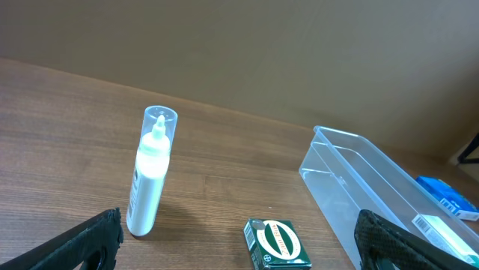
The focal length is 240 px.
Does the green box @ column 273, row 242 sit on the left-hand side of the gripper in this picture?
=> No
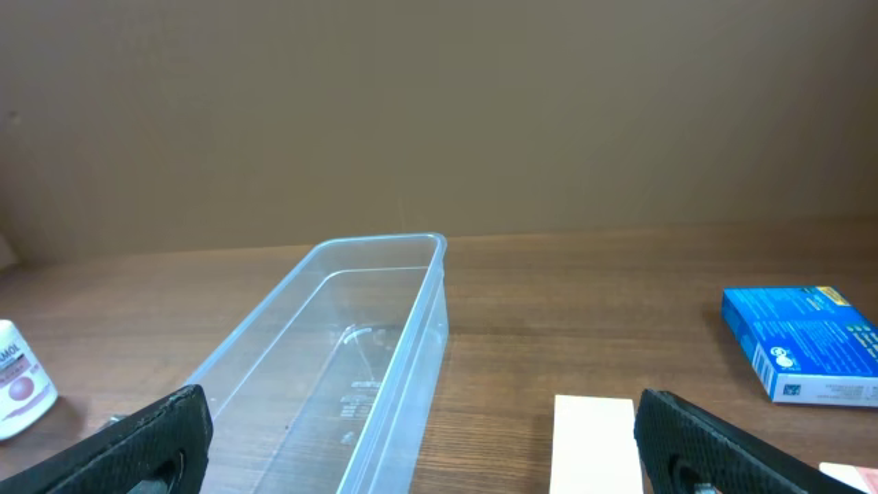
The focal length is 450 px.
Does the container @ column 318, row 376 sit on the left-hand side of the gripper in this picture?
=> Yes
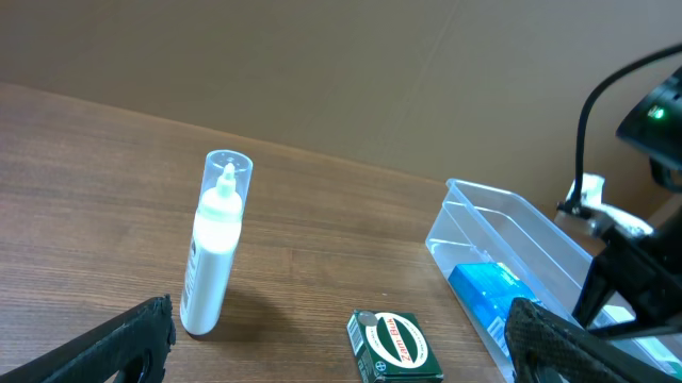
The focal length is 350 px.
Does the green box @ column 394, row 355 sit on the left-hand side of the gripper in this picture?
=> No
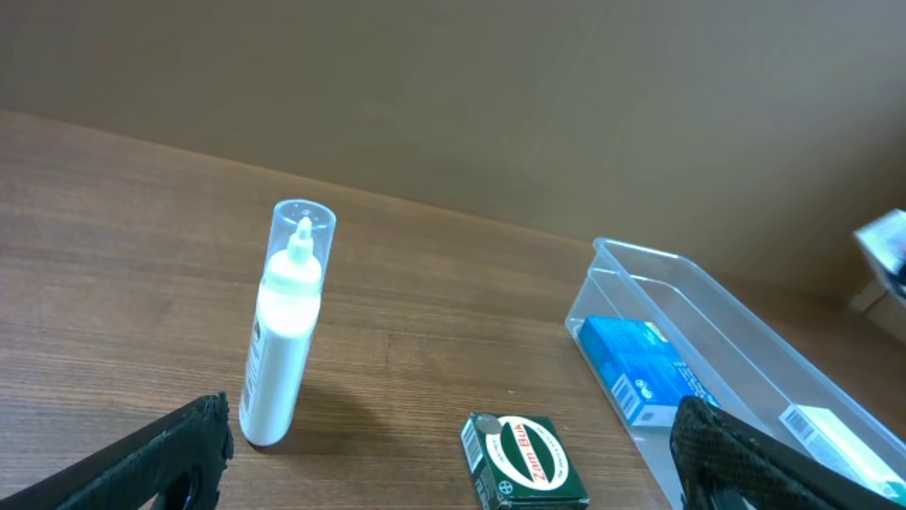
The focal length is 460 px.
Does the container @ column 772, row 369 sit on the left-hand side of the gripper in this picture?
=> No
